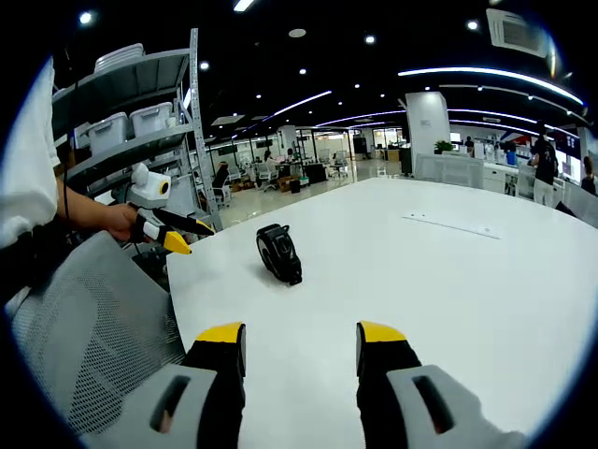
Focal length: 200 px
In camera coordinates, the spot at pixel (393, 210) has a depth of 56cm.
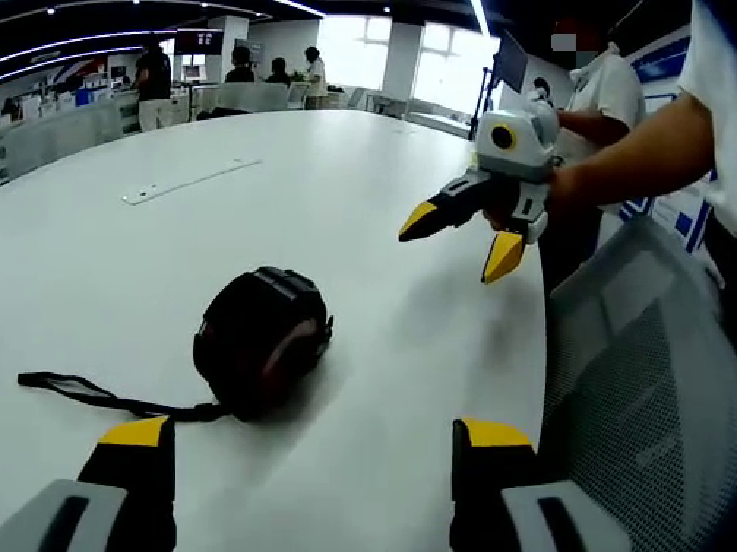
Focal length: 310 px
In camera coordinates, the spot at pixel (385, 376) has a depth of 23cm.
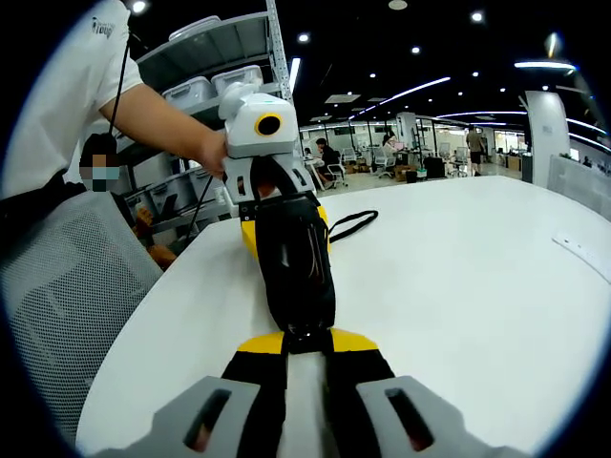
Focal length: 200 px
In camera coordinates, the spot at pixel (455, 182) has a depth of 49cm.
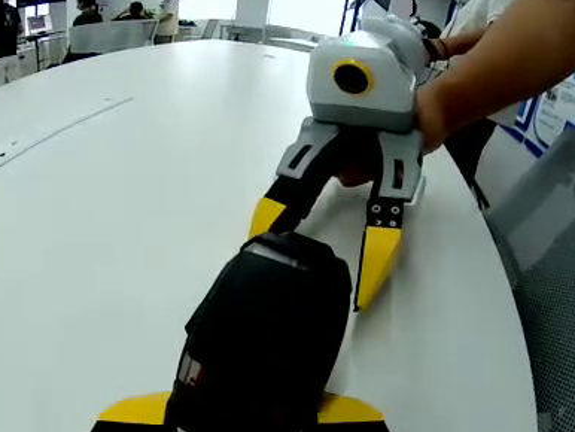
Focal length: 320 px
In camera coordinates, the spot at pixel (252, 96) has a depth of 58cm.
